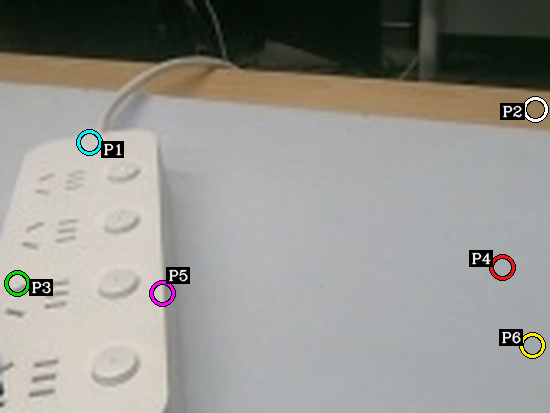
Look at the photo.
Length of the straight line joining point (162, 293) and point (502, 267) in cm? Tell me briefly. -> The 3D distance between point (162, 293) and point (502, 267) comes to 14.4 cm.
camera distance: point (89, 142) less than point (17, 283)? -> no
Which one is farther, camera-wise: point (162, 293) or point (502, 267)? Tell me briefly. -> Of point (162, 293) and point (502, 267), the one sitting further away is point (502, 267).
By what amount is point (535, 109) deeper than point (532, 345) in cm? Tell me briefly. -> Depth-wise, point (535, 109) exceeds point (532, 345) by 20.2 cm.
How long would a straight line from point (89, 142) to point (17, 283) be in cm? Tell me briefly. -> Going straight from point (89, 142) to point (17, 283) covers 11.6 cm.
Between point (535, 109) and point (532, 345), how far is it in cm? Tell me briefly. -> From point (532, 345) to point (535, 109) it is 24.2 cm.
